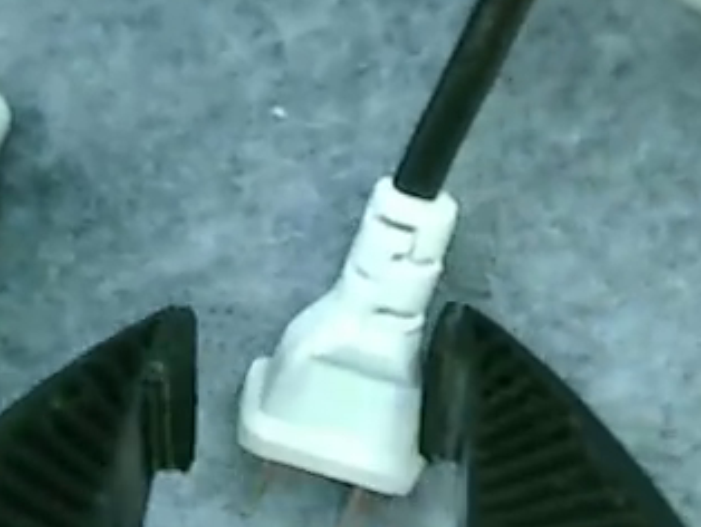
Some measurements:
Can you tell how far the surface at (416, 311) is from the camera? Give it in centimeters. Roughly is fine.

approximately 13 cm

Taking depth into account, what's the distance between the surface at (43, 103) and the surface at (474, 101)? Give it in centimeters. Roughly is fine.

approximately 5 cm

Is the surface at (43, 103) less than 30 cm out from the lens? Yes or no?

yes

